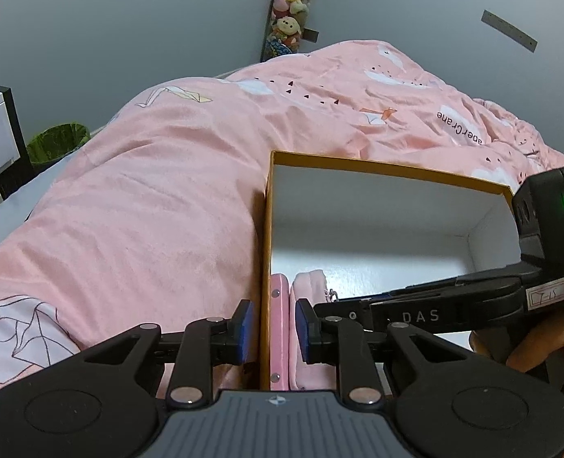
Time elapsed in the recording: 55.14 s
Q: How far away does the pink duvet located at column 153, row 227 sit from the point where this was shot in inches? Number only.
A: 8.3
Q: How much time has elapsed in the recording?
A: 55.14 s
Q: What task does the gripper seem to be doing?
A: It seems to be putting a pink item into a white box or taking it out.
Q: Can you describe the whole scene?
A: A black gripper reaches into an open white box with a brown rim, where there are slim pink items. Behind the box is a bed with pink patterned bedding, and a hand is visible at the right. A green bin and some soft toys can be seen in the background against grey.
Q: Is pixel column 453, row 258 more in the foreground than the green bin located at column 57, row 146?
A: Yes
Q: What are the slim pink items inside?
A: They are inside the white box with the brown rim.
